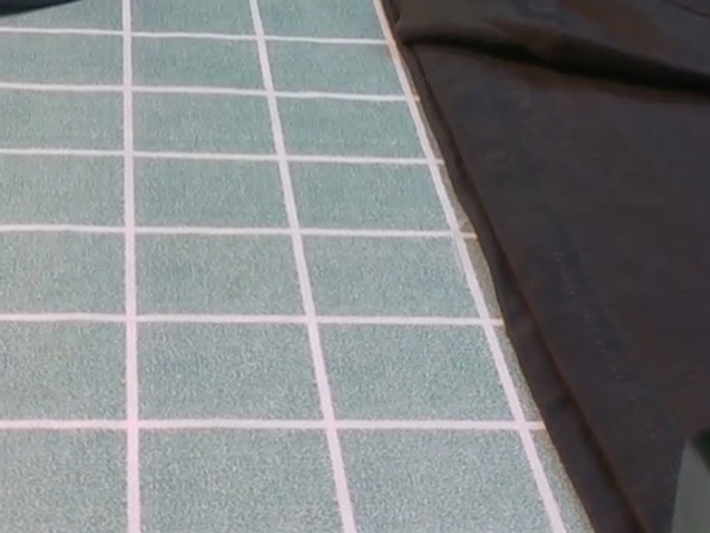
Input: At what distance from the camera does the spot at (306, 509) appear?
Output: Around 12.5 inches.
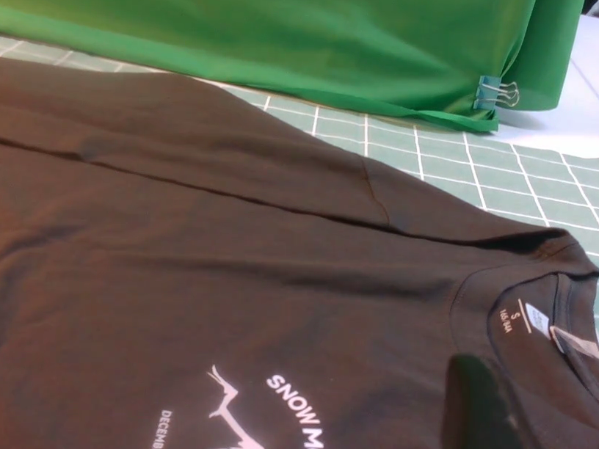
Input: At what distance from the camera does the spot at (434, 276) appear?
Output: Around 15.3 inches.
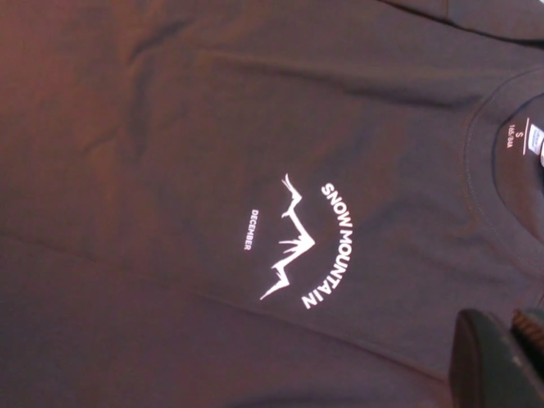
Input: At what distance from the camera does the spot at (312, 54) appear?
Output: Around 14.9 inches.
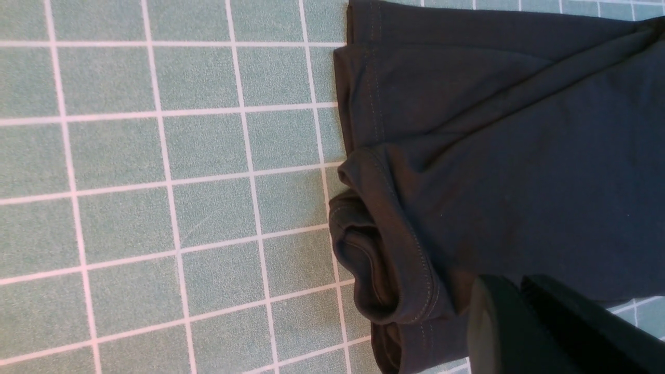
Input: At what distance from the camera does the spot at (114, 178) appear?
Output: Around 10.0 inches.
